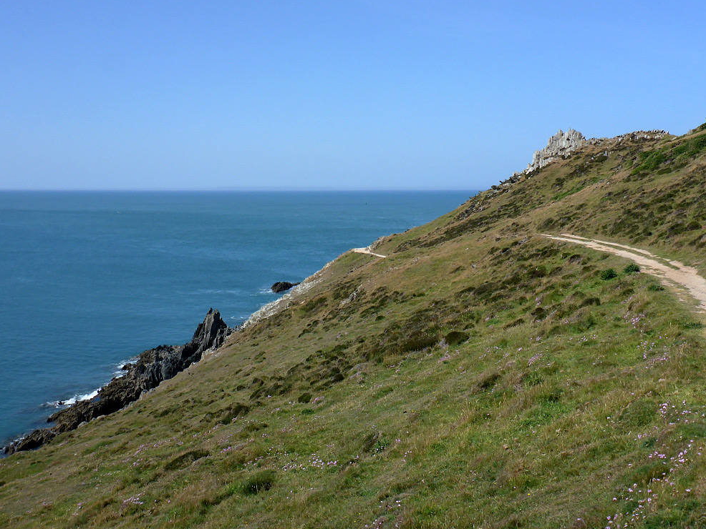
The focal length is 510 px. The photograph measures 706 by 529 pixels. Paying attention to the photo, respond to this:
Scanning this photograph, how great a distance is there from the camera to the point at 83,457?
33.4 meters

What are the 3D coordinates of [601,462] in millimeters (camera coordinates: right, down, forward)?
(5710, 4563, 11627)

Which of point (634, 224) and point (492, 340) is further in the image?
point (634, 224)

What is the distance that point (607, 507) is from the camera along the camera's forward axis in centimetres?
971

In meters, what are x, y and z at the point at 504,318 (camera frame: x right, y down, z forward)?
(9.37, 3.35, 31.42)

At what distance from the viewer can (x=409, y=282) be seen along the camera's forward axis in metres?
53.4

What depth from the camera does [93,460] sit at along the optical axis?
31443 millimetres

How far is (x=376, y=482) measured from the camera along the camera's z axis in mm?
14872

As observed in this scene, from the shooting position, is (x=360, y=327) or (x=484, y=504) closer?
(x=484, y=504)

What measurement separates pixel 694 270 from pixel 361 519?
89.9ft

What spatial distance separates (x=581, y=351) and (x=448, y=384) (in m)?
5.61

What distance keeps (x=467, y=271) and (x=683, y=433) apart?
38.5m

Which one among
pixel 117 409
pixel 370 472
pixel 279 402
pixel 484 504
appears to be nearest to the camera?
pixel 484 504

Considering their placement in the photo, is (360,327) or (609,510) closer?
(609,510)

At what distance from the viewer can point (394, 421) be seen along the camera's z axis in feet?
64.0

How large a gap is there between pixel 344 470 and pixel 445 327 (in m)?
18.5

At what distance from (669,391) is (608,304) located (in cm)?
1307

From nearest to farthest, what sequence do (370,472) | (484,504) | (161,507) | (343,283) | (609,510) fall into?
(609,510), (484,504), (370,472), (161,507), (343,283)

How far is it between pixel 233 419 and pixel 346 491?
17.3 metres

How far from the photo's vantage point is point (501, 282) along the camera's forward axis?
4003 cm

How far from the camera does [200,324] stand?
235 feet

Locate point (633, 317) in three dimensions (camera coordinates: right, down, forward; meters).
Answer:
(12.43, 2.37, 22.42)

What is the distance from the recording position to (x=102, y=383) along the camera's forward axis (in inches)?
2443
